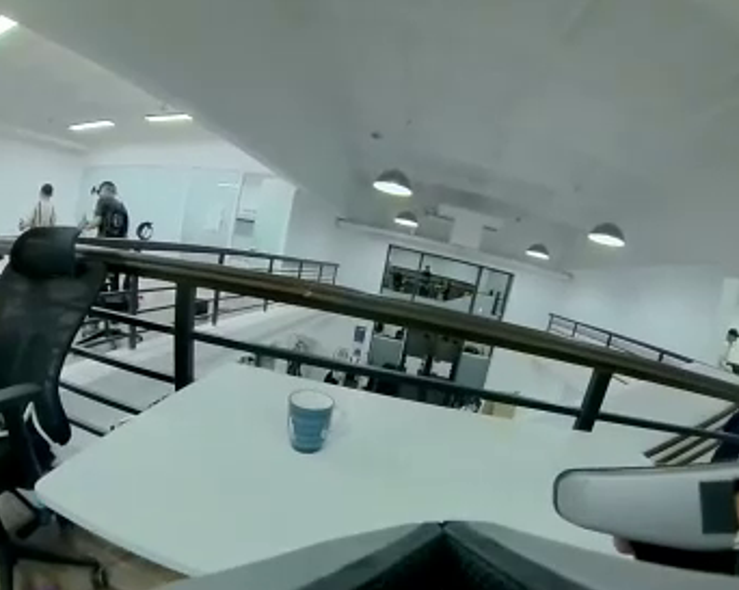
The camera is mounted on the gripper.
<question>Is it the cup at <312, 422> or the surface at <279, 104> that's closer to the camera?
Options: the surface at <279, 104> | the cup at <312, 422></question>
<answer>the cup at <312, 422></answer>
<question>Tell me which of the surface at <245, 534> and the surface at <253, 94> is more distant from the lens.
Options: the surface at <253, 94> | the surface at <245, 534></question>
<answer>the surface at <253, 94></answer>
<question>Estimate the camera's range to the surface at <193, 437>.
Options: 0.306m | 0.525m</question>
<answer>0.525m</answer>
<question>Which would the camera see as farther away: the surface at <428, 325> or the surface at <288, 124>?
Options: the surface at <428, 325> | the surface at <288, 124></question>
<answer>the surface at <288, 124></answer>
